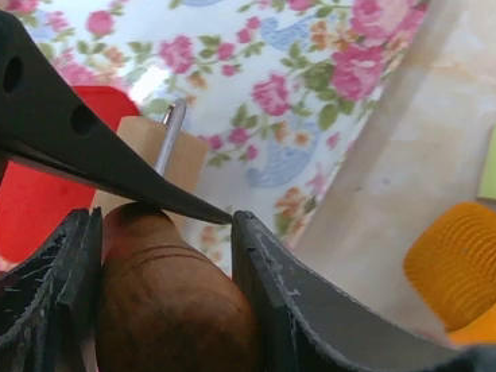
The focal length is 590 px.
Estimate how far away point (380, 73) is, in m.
0.254
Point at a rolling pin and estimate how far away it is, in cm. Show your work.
Location: (174, 336)
Endpoints: (96, 322), (255, 322)
Span in pixels = 255 - 96 = 159 px
Actual span: about 2.7 cm
Depth = focal length * actual span / span in pixels = 590 * 2.7 / 159 = 10.0 cm
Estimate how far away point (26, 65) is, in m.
0.117
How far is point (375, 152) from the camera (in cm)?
25.9
